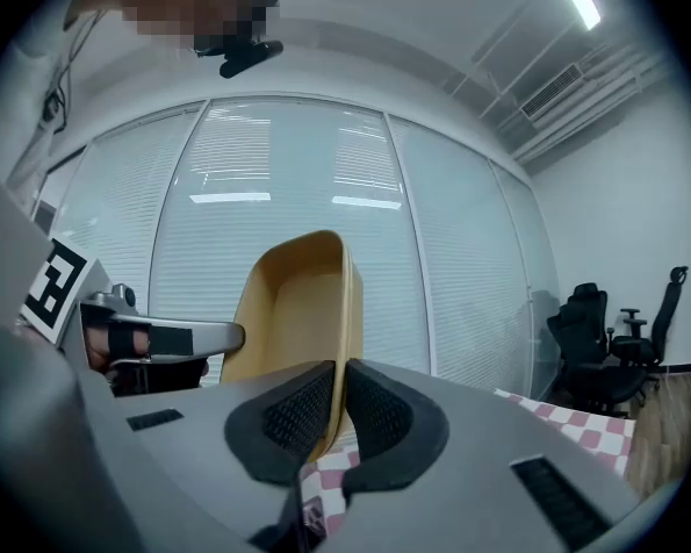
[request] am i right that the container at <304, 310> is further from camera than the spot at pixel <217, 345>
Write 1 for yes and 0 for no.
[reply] 1
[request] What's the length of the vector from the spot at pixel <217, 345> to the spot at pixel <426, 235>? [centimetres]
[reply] 82.2
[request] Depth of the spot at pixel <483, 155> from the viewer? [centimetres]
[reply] 110.9
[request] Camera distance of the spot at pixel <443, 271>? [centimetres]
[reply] 73.6
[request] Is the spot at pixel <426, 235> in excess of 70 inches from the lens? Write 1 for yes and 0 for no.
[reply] 0
